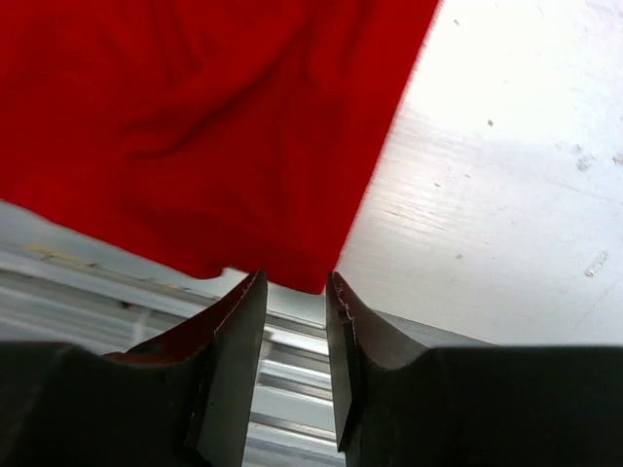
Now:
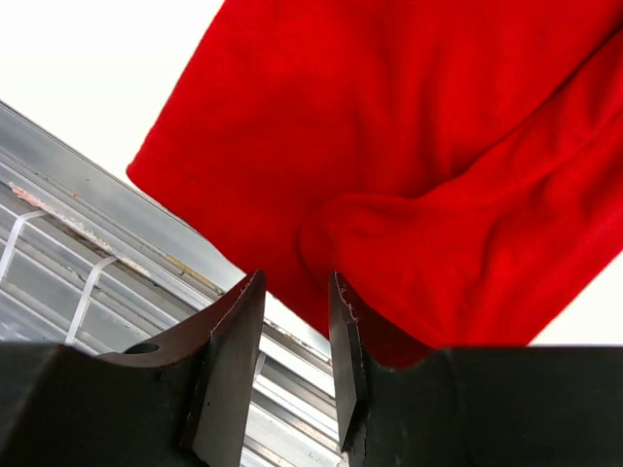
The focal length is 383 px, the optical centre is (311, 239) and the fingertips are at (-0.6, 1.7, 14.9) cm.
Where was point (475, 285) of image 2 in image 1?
[278, 176]
